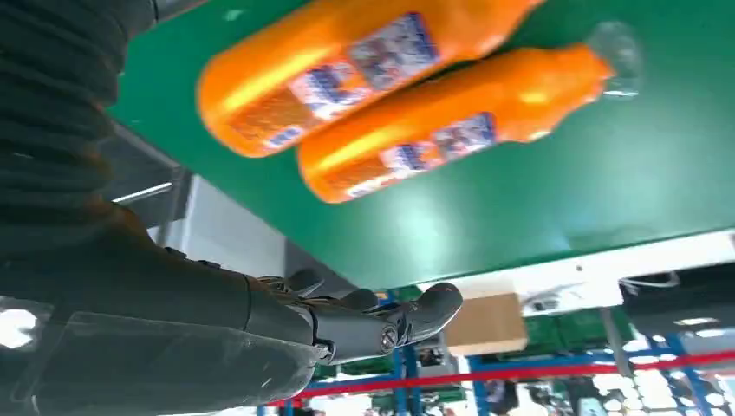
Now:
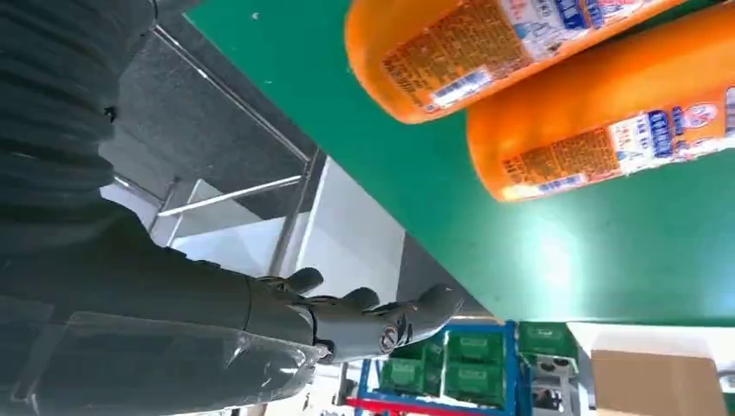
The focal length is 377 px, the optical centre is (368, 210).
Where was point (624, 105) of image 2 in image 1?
[385, 141]
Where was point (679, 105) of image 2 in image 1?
[413, 141]
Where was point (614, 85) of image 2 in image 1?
[379, 129]
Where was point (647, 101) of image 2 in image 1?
[397, 139]
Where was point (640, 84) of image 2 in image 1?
[391, 129]
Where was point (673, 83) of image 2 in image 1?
[407, 129]
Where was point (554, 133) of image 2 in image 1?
[351, 159]
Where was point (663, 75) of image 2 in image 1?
[402, 125]
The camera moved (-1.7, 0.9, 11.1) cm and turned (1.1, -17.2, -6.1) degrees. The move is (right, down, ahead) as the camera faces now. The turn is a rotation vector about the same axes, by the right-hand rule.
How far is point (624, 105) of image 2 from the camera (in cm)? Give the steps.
In image 1: (385, 141)
Lens distortion: small
With the camera's turn undone = (385, 141) rotated by (-1.1, 17.2, 6.1) degrees = (511, 153)
Parallax in x = 511 - 624 = -113 px
Pixels from centre = 511 - 368 = 143 px
Depth = (focal length * move right - pixels from centre * move ahead) / parallax = (377 * (-1.7) - 143 * 11.1) / (-113) = (-640.9 - 1587.3) / (-113) = -2228.2 / (-113) = 19.7 cm
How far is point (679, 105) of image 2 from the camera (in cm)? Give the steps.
In image 1: (413, 141)
Lens distortion: small
With the camera's turn undone = (413, 141) rotated by (-1.1, 17.2, 6.1) degrees = (543, 155)
Parallax in x = 543 - 679 = -136 px
Pixels from centre = 543 - 368 = 175 px
Depth = (focal length * move right - pixels from centre * move ahead) / parallax = (377 * (-1.7) - 175 * 11.1) / (-136) = (-640.9 - 1942.5) / (-136) = -2583.4 / (-136) = 19.0 cm
